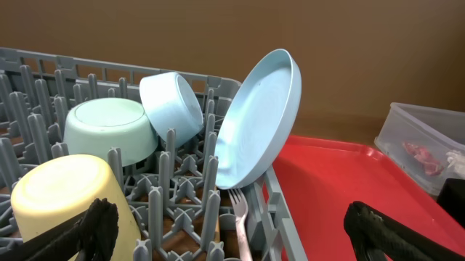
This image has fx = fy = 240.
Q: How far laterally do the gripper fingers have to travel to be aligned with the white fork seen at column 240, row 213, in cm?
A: 1 cm right
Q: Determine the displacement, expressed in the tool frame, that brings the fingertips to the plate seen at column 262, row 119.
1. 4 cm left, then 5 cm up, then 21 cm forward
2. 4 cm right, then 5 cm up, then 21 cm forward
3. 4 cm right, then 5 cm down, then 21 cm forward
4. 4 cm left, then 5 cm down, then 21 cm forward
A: 3
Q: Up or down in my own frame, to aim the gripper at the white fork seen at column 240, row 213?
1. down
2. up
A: 1
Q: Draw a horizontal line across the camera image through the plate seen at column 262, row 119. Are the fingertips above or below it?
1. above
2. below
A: 2
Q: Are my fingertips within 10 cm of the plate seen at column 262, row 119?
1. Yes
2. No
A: 2
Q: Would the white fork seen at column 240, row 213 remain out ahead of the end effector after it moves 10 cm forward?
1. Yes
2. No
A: 1
